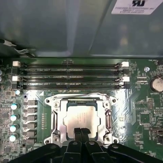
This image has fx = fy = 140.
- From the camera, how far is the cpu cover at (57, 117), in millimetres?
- Around 181 mm.
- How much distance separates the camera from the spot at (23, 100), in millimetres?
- Around 184 mm.
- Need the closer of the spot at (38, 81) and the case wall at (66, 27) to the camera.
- The case wall at (66, 27).
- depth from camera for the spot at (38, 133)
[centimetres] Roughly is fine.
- Around 18 cm.
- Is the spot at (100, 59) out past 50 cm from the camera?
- Nope.
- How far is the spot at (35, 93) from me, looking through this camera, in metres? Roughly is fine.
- Around 0.19 m.
